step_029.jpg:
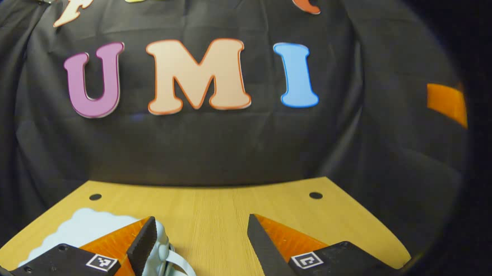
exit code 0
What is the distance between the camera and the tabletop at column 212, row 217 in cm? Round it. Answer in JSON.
{"answer_cm": 48}
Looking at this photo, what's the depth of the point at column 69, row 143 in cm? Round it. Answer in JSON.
{"answer_cm": 47}
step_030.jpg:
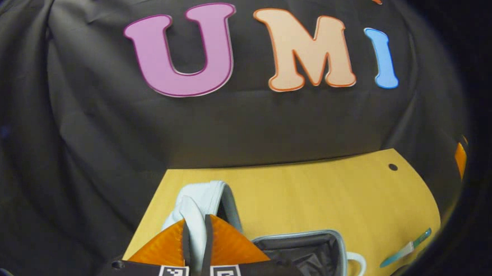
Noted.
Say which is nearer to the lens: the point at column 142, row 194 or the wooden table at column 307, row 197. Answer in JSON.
{"answer": "wooden table at column 307, row 197"}
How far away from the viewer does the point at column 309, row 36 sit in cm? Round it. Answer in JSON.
{"answer_cm": 44}
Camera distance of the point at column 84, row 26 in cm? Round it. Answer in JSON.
{"answer_cm": 28}
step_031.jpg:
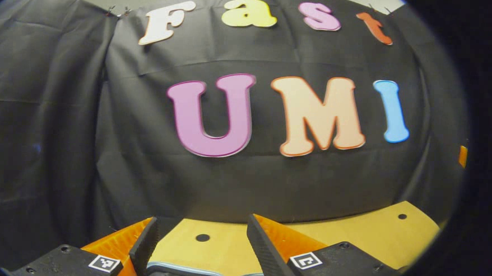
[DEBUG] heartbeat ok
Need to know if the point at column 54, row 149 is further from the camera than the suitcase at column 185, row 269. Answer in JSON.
{"answer": true}
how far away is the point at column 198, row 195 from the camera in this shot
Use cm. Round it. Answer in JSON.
{"answer_cm": 64}
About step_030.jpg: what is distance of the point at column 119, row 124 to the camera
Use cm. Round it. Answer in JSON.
{"answer_cm": 51}
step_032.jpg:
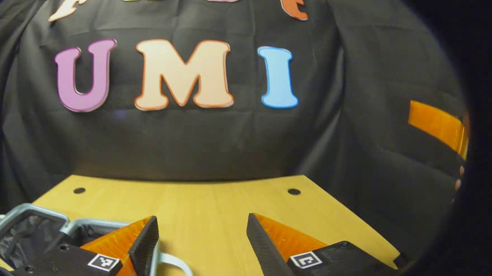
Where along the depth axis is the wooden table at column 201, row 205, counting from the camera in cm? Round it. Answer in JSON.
{"answer_cm": 51}
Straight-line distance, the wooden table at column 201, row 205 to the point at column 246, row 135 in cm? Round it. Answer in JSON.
{"answer_cm": 34}
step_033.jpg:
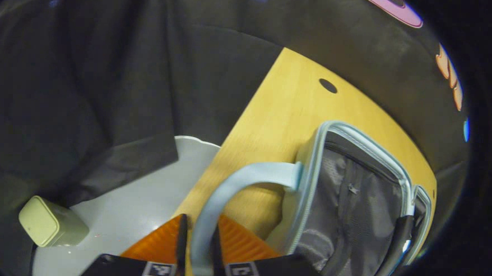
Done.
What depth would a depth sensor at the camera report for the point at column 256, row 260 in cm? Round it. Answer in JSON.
{"answer_cm": 7}
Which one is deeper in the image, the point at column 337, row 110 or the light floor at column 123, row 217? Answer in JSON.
{"answer": "light floor at column 123, row 217"}
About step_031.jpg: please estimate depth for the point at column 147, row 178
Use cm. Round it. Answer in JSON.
{"answer_cm": 64}
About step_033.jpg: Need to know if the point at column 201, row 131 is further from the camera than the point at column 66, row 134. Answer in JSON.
{"answer": true}
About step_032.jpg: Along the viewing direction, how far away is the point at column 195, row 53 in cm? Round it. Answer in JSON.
{"answer_cm": 55}
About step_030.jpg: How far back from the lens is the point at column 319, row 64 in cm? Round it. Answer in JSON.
{"answer_cm": 49}
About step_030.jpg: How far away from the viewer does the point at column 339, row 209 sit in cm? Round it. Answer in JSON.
{"answer_cm": 47}
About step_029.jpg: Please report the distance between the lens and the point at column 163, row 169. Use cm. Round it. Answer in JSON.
{"answer_cm": 61}
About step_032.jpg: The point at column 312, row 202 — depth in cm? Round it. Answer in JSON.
{"answer_cm": 57}
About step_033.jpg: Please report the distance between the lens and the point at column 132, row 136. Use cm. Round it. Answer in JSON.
{"answer_cm": 55}
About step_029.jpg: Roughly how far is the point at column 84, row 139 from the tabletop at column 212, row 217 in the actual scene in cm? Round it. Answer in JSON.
{"answer_cm": 60}
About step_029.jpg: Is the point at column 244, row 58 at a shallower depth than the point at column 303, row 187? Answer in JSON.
{"answer": true}
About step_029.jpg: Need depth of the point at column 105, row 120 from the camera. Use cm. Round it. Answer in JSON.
{"answer_cm": 49}
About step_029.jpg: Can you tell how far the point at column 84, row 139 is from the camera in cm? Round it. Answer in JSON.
{"answer_cm": 49}
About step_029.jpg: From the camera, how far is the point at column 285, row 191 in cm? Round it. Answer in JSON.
{"answer_cm": 64}
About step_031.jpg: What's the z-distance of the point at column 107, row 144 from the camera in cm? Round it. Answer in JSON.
{"answer_cm": 61}
